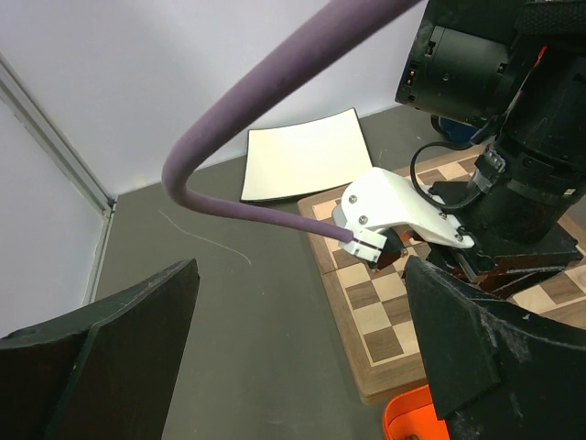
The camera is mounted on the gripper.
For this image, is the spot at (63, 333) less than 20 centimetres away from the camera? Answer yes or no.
yes
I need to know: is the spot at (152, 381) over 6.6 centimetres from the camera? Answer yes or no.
yes
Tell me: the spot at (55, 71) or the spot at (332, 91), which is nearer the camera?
the spot at (55, 71)
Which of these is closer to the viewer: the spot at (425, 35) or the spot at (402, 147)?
the spot at (425, 35)
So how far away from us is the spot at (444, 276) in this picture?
11.7 centimetres
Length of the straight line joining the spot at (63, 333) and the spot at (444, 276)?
10.6 centimetres
